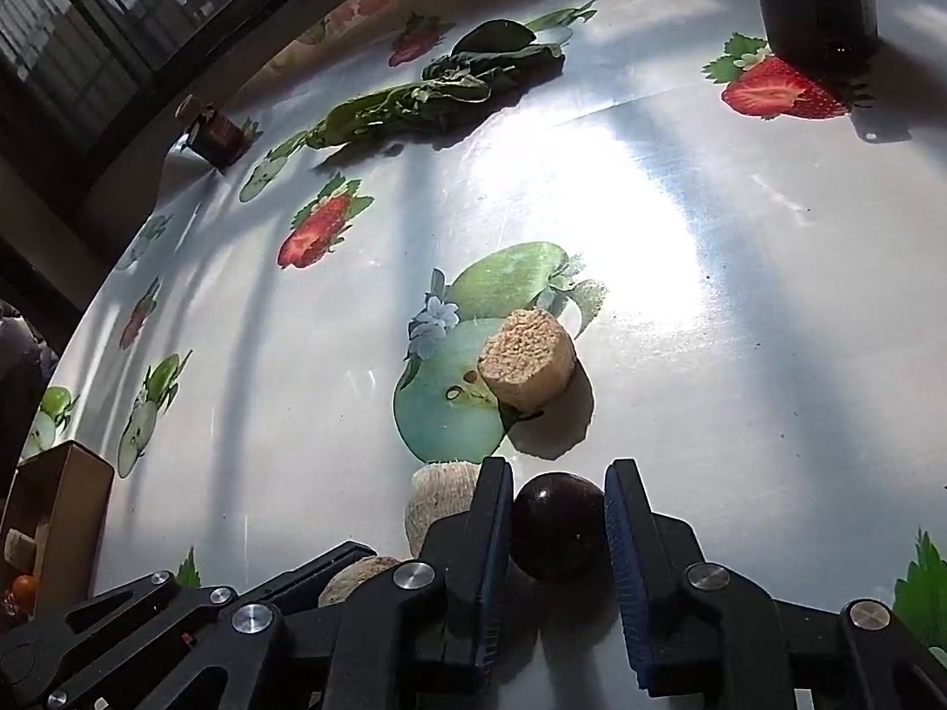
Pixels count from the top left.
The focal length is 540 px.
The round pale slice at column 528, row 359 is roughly 2.7 cm across.
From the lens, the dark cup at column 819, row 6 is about 17.2 cm away.
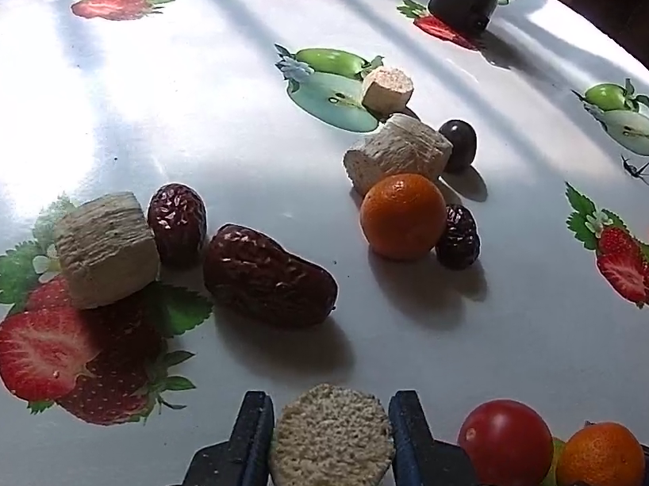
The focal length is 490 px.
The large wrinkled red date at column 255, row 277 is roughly 2.4 cm across.
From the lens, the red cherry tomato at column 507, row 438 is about 13.0 cm away.
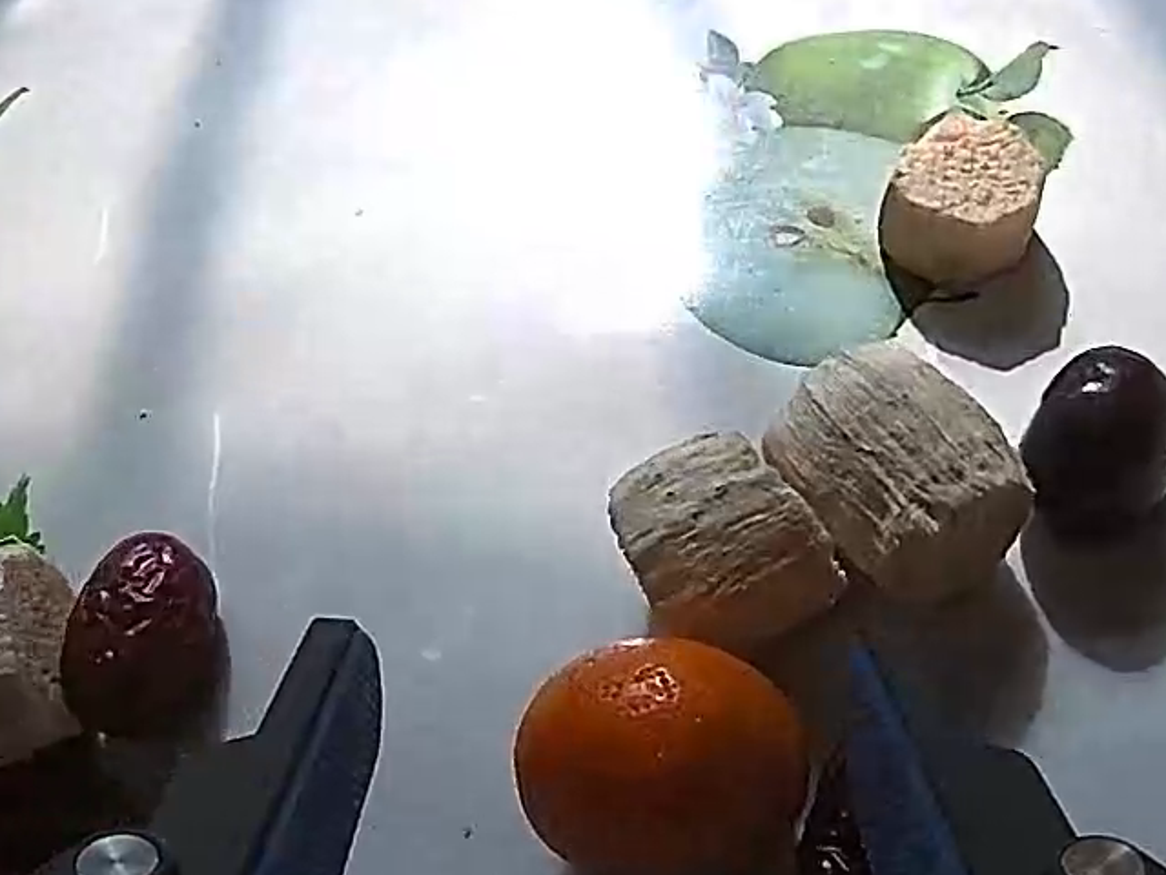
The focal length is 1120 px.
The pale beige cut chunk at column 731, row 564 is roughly 2.2 cm across.
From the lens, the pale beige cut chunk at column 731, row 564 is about 13.1 cm away.
